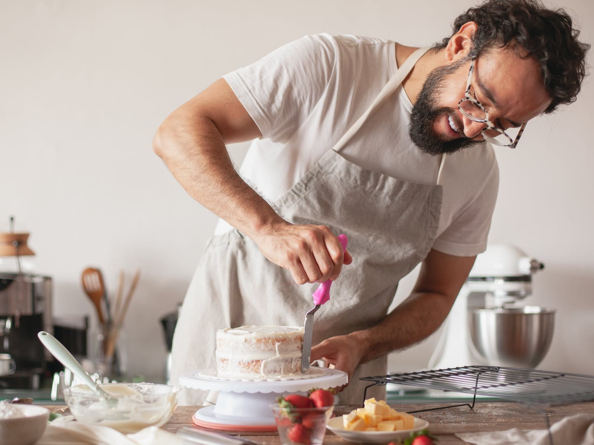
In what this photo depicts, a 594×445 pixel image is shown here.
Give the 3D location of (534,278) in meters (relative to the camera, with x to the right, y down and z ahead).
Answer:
(0.93, 0.22, 2.55)

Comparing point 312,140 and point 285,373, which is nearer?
point 285,373

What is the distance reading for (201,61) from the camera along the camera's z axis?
2.52 m

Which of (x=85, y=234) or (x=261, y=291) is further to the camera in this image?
(x=85, y=234)

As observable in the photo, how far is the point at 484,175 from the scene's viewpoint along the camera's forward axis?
160 cm

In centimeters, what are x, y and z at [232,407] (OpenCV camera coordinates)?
(-10, 29, 101)

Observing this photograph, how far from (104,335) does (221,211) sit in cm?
138

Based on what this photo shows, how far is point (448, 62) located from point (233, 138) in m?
0.47

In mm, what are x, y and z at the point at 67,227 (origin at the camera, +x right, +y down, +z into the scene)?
(-883, 18, 2483)

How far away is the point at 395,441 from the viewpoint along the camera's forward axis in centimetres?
87

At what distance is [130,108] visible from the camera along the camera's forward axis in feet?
8.22

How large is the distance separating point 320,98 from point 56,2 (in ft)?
5.33

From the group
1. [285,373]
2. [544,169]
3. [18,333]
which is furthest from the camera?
[544,169]

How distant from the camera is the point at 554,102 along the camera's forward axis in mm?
1285

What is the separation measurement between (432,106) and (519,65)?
0.20 m

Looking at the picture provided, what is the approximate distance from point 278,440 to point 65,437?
292mm

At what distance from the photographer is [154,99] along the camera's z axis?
98.7 inches

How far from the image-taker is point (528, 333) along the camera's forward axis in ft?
6.69

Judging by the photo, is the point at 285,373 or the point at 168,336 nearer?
the point at 285,373

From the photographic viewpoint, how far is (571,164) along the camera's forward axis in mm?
2578

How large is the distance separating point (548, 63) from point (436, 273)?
2.16 feet

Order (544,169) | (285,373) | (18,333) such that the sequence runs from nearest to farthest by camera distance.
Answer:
(285,373)
(18,333)
(544,169)

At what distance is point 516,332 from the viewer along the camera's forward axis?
6.67ft
